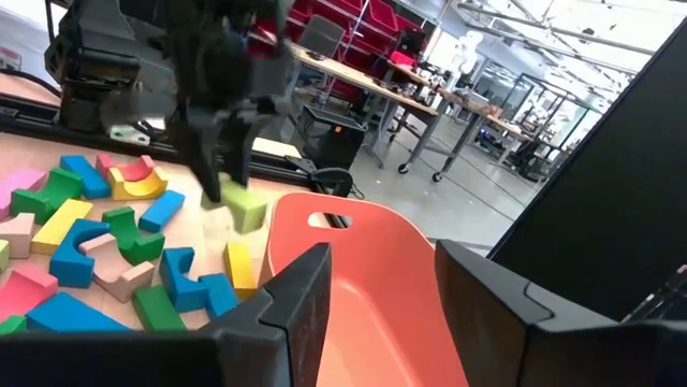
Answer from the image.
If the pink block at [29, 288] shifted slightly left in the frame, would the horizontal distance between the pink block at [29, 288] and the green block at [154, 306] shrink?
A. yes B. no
B
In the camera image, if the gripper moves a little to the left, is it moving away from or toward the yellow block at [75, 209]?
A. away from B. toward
B
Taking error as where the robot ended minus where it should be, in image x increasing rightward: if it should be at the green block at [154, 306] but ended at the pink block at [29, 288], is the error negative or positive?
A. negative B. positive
A
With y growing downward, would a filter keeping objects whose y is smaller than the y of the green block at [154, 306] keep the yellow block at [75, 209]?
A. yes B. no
A
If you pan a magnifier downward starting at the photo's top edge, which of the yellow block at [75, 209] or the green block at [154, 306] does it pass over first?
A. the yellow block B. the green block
A
